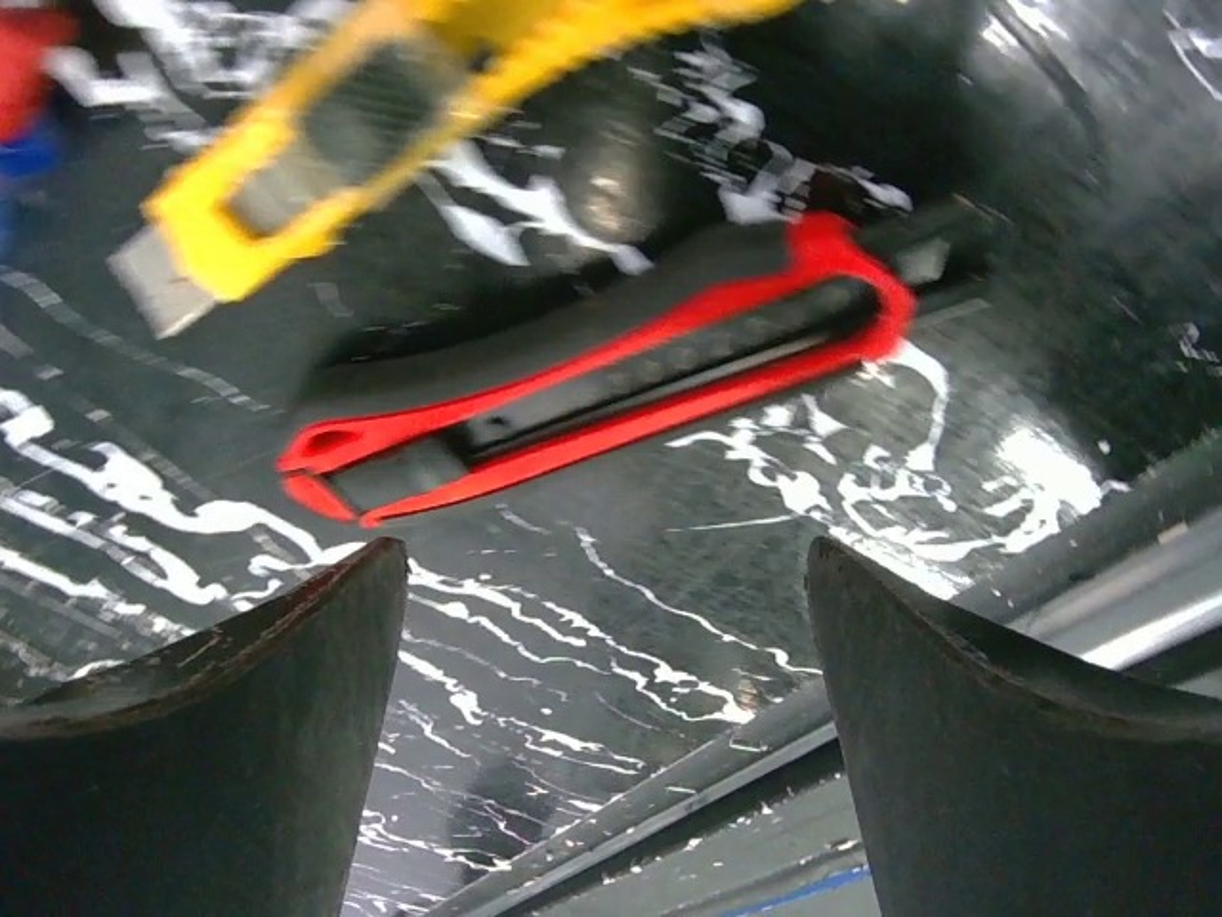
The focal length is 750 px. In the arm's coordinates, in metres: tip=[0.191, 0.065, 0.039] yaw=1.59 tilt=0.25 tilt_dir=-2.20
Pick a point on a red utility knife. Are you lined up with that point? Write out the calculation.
Red utility knife: at (611, 381)
Going straight down, the gripper lands at: (638, 457)
Offset right in the picture ≈ -0.003 m
Offset up in the picture ≈ 0.030 m
Picture right, in the arm's axes = (cos(yaw), sin(yaw)) = (cos(1.59), sin(1.59)) = (-0.019, 1.000)
Picture up, in the arm's axes = (-sin(yaw), cos(yaw)) = (-1.000, -0.019)
Move = offset right × picture right + offset up × picture up = -0.003 × (-0.019, 1.000) + 0.030 × (-1.000, -0.019) = (-0.030, -0.004) m
New position = tip + move = (0.191, 0.065) + (-0.030, -0.004) = (0.161, 0.061) m
Length of the move = √((-0.030)² + (-0.004)²) = 0.030 m
Lined up (within 0.02 m)? 0.030 ≥ 0.02, so no
